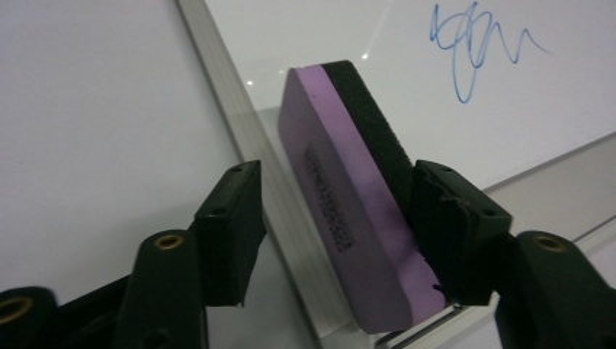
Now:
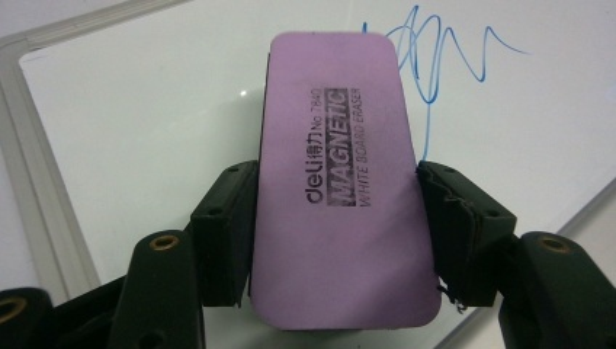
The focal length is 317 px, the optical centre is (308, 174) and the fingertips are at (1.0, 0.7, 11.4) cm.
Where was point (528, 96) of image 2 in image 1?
[545, 81]
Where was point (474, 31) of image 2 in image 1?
[515, 28]
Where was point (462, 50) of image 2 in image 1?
[504, 39]
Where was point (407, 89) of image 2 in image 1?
[462, 55]
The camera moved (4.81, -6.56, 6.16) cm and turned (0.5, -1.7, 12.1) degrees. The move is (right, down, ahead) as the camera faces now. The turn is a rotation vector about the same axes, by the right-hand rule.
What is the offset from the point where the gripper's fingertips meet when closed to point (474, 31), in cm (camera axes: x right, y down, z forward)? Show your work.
Match in image 1: (515, 28)
Lens distortion: small
Without the rotation = (515, 28) rotated by (-0.5, 1.7, -12.1) degrees = (492, -13)
Parallax in y = -13 - 31 = -44 px
Pixels from centre = -13 - 174 = -187 px
Depth = (focal length * move down - pixels from centre * move ahead) / parallax = (317 * (-6.56) - (-187) * 6.16) / (-44) = (-2079.52 - (-1151.92)) / (-44) = -927.6 / (-44) = 21.1 cm
Right of the camera ≈ 11.2 cm
Down from the camera ≈ -9.7 cm
From the fingertips = (right, down, depth) - fingertips = (11.2, -9.7, 21.1) - (1.0, 0.7, 11.4) = (10.2, -10.4, 9.7) cm
Between the fingers? no
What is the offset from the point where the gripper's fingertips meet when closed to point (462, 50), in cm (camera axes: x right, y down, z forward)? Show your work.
Match in image 1: (504, 39)
Lens distortion: small
Without the rotation = (504, 39) rotated by (-0.5, 1.7, -12.1) degrees = (483, 0)
Parallax in y = 0 - 50 = -50 px
Pixels from centre = 0 - 174 = -174 px
Depth = (focal length * move down - pixels from centre * move ahead) / parallax = (317 * (-6.56) - (-174) * 6.16) / (-50) = (-2079.52 - (-1071.84)) / (-50) = -1007.68 / (-50) = 20.2 cm
Right of the camera ≈ 10.0 cm
Down from the camera ≈ -8.0 cm
From the fingertips = (right, down, depth) - fingertips = (10.0, -8.0, 20.2) - (1.0, 0.7, 11.4) = (9.0, -8.7, 8.8) cm
Between the fingers? no
